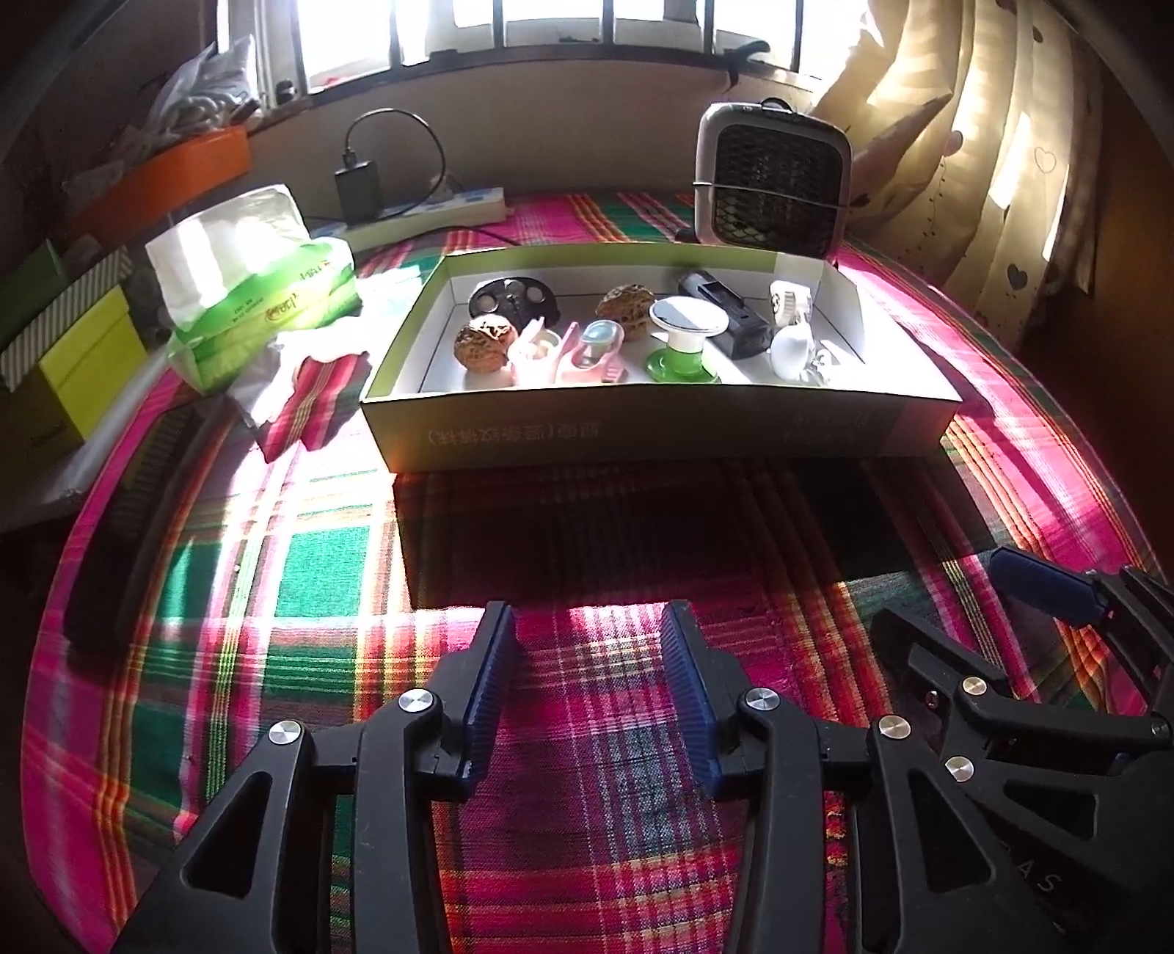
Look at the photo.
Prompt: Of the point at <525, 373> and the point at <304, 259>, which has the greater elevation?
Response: the point at <304, 259>

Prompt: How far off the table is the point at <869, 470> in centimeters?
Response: 0.0cm

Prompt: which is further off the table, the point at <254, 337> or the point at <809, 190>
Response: the point at <809, 190>

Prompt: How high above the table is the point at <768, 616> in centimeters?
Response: 0.0cm

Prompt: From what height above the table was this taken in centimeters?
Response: 12.2cm

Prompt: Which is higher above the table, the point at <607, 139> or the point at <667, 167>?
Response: the point at <607, 139>

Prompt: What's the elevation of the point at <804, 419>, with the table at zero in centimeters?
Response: 2.4cm

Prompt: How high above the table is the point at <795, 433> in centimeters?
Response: 1.7cm

